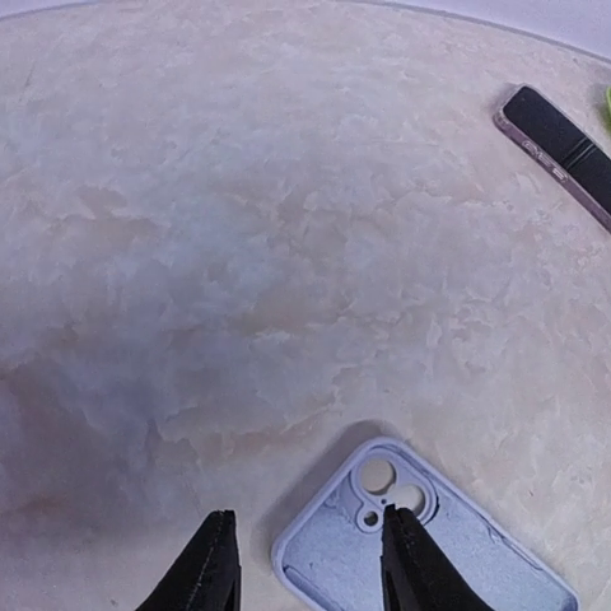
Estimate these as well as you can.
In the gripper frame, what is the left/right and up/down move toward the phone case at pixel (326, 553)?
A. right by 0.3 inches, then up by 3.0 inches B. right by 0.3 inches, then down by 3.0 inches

B. right by 0.3 inches, then down by 3.0 inches

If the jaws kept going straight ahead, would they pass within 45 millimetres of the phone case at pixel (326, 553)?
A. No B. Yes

A. No

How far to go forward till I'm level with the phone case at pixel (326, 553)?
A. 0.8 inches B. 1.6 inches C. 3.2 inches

B. 1.6 inches

